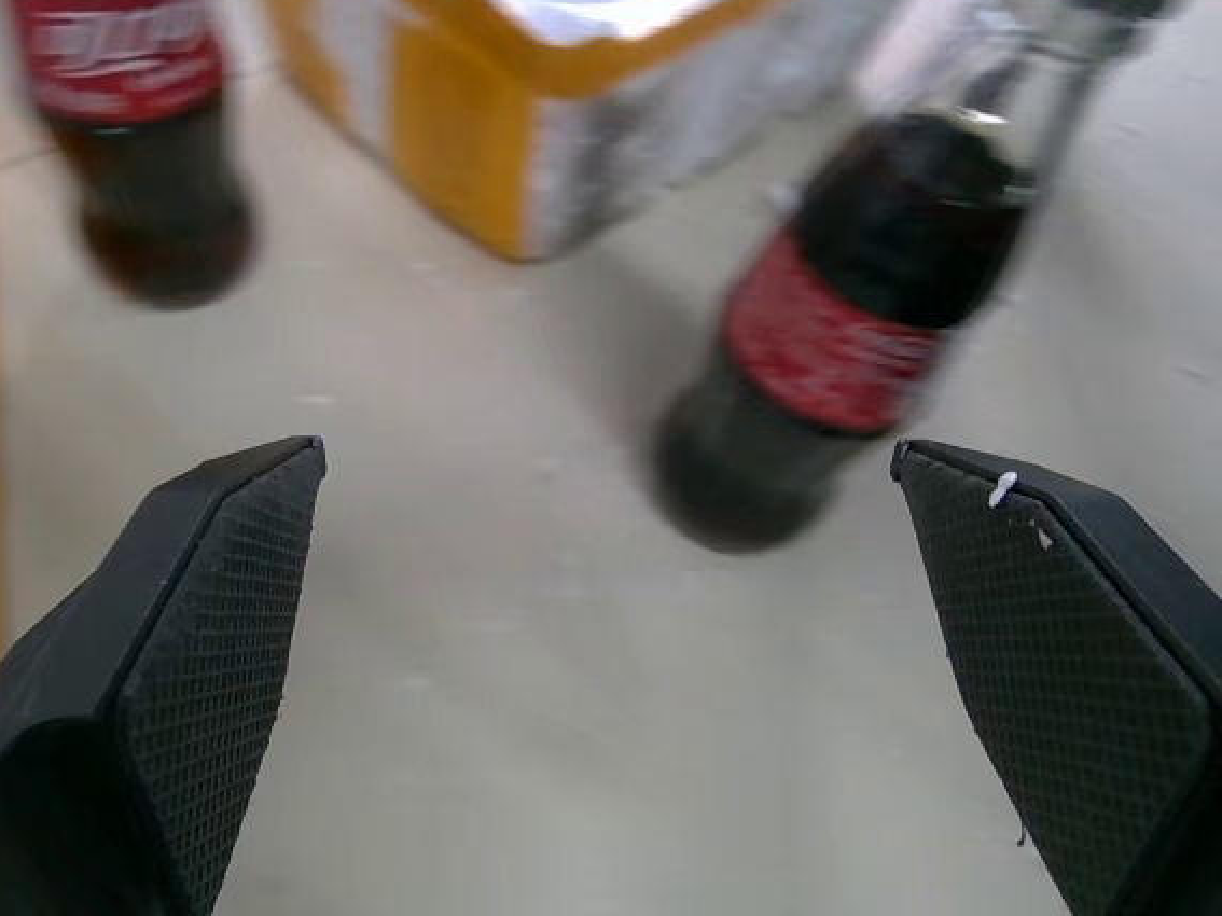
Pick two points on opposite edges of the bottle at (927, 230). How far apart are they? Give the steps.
Actual size ≈ 4.2 cm
Endpoints: (826, 164), (997, 276)
Size in pixels = √((997 - 826)² + (276 - 164)²) = 204 px
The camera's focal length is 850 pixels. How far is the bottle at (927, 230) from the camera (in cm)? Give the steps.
Distance = focal length · actual size / size in pixels = 850 · 4.2 / 204 = 17.5 cm
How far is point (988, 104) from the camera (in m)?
0.157
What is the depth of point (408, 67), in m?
0.262
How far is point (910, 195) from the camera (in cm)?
16.6
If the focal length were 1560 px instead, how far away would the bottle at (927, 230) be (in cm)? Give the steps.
Distance = focal length · actual size / size in pixels = 1560 · 4.2 / 204 = 32.1 cm
